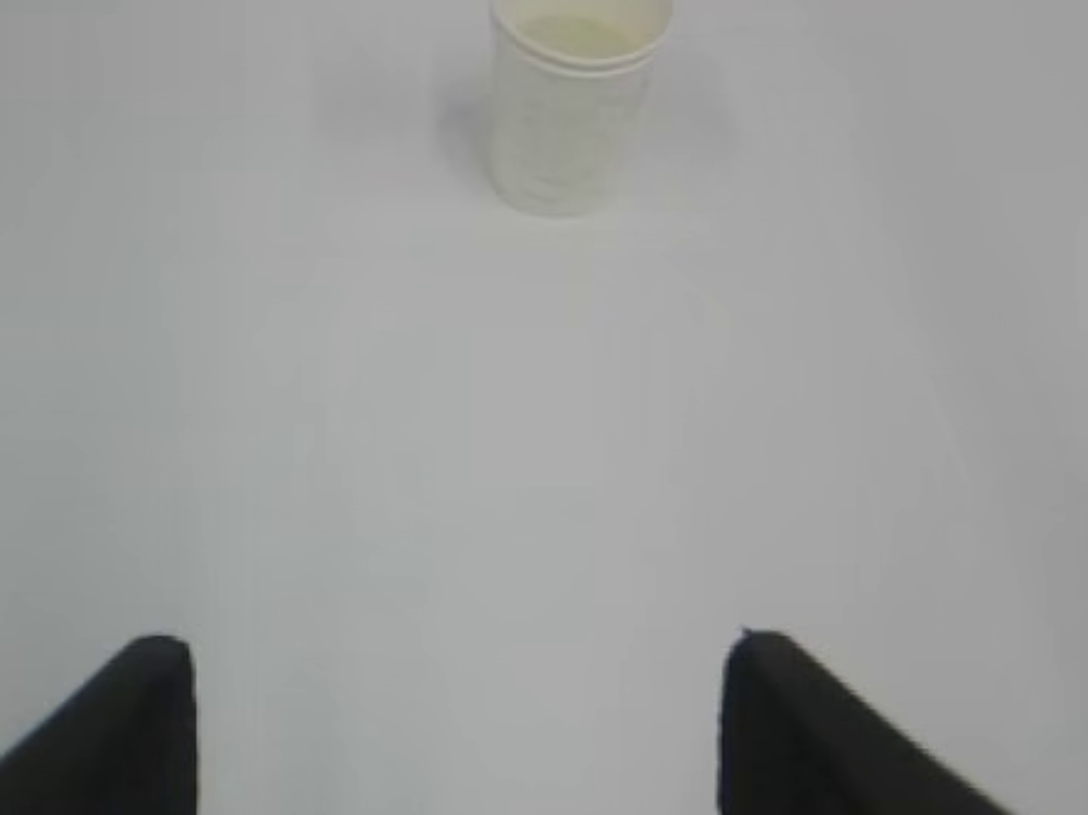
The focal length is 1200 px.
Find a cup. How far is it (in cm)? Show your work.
Position in the image: (580, 15)
Edge pixels: (495, 58), (640, 104)
Span in pixels = sqrt((640 - 495)^2 + (104 - 58)^2) = 152 px
Physical span ≈ 5.8 cm
Depth = focal length * physical span / span in pixels = 1200 * 5.8 / 152 = 45.8 cm
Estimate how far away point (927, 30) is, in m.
0.601
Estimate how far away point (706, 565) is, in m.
0.407
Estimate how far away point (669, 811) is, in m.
0.355
